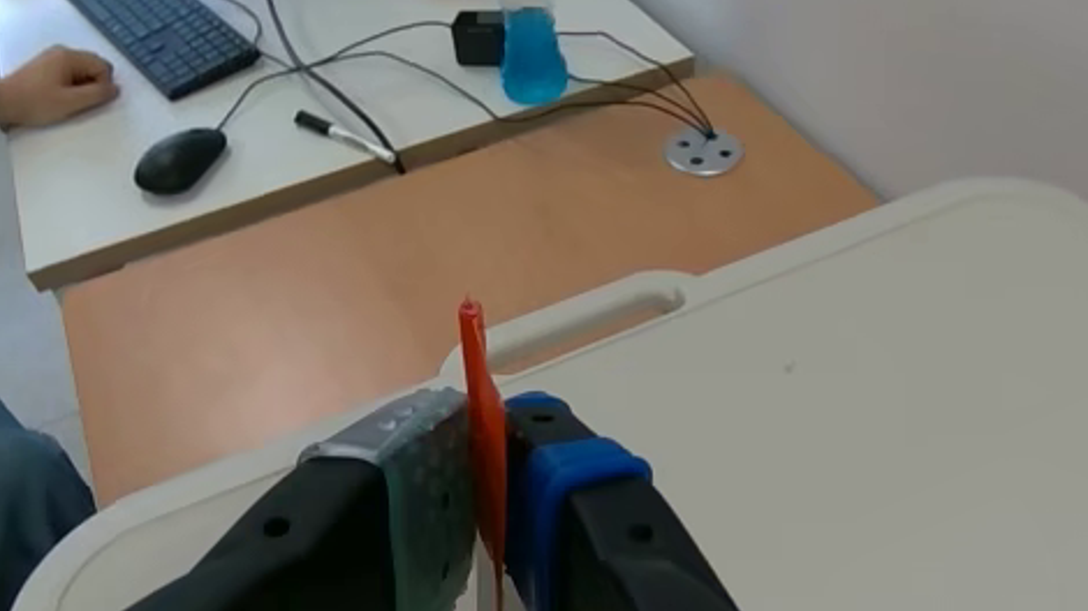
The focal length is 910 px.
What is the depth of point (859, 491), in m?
0.369
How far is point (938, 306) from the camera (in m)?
0.432
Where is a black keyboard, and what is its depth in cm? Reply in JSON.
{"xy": [160, 28], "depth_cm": 104.5}
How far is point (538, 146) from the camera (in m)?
0.898
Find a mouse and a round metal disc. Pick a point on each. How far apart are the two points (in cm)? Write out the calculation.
Mouse: at (172, 167), depth ≈ 85.7 cm
Round metal disc: at (695, 156), depth ≈ 87.2 cm
Difference in the image plane ≈ 49.9 cm
Depth difference = 87.2 − 85.7 = 1.5 cm
Straight-line distance = √(difference in the image plane² + depth difference²) = √(49.9² + 1.5²) = 49.9 cm
